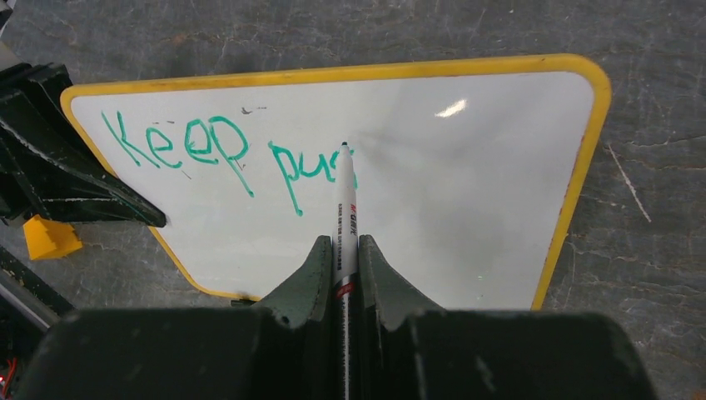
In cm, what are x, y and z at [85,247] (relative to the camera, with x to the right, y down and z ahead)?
(-31.2, 5.3, 41.7)

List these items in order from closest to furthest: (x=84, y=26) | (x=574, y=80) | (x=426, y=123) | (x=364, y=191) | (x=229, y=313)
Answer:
(x=229, y=313), (x=574, y=80), (x=426, y=123), (x=364, y=191), (x=84, y=26)

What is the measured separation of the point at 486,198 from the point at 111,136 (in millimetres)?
234

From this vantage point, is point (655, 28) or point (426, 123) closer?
point (426, 123)

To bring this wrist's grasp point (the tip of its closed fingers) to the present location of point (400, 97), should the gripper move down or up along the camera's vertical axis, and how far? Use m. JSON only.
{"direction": "up", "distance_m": 0.065}

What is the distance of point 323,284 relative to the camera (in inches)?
3.67

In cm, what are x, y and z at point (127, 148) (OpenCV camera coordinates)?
(-14.6, -3.4, 23.4)

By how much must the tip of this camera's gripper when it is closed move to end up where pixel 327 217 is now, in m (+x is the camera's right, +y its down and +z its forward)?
(-0.014, -0.007, 0.081)

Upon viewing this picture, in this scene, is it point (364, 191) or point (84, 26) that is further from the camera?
point (84, 26)

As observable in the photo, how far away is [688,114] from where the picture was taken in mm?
275

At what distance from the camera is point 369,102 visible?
171 mm

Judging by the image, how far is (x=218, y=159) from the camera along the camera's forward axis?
220mm

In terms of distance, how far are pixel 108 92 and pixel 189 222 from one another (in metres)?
0.103

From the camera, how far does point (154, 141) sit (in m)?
0.223

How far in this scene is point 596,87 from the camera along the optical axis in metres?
0.143

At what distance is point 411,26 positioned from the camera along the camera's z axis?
0.334 meters

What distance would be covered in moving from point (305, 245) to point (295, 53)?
212 millimetres

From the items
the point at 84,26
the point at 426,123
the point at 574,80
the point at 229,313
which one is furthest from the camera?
the point at 84,26

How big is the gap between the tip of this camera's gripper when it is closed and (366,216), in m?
0.073

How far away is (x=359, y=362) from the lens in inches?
3.56

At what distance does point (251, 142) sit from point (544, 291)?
203mm

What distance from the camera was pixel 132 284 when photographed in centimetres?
39.7

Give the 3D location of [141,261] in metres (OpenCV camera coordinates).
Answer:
(-0.232, 0.066, 0.396)

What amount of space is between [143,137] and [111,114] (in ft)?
0.070

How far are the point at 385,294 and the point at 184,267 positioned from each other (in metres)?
0.280

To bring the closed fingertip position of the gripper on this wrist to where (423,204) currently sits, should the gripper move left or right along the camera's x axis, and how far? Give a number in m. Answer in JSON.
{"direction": "right", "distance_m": 0.042}
